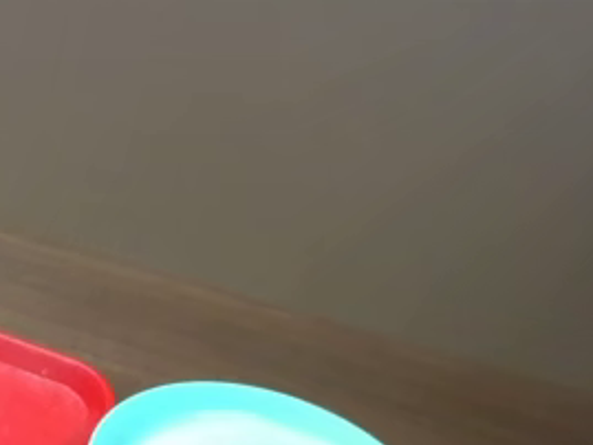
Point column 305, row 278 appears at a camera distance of 63.7 cm.
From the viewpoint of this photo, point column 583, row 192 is 59.7 cm away.
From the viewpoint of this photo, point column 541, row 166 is 59.3 cm away.
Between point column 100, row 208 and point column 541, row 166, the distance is 36.1 cm.
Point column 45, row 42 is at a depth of 59.5 cm.
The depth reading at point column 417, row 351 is 62.1 cm.
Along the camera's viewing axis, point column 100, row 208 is 63.7 cm out.
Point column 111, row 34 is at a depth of 58.7 cm.
